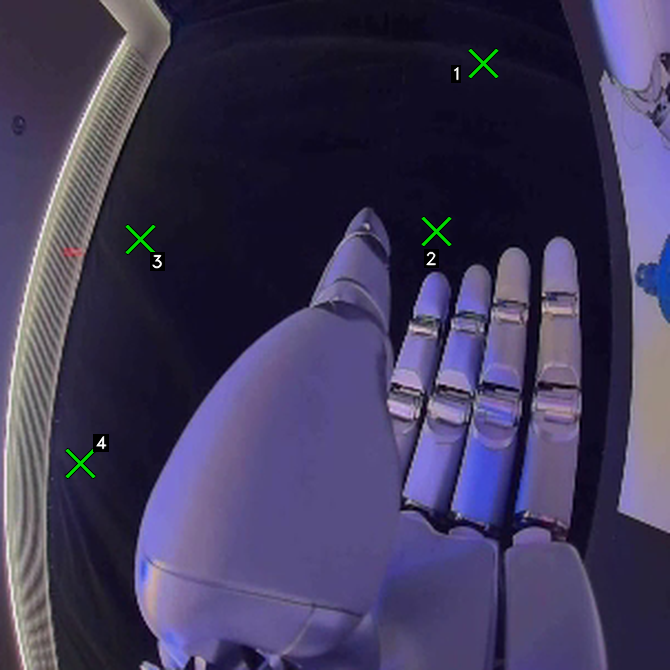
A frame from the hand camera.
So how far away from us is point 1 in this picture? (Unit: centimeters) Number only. 61.6
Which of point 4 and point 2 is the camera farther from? point 4
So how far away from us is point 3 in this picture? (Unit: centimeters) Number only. 85.0
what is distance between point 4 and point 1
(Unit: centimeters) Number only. 157.8
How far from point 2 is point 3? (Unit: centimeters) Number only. 88.8
